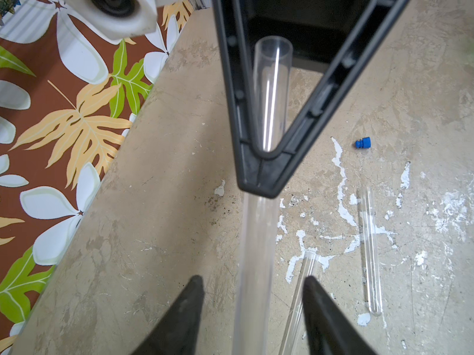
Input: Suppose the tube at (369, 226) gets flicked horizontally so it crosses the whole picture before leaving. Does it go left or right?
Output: Left.
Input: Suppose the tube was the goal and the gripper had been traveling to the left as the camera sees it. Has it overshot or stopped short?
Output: Overshot.
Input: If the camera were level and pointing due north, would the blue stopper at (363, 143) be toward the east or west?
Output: East.
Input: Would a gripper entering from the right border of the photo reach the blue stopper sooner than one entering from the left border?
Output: Yes.
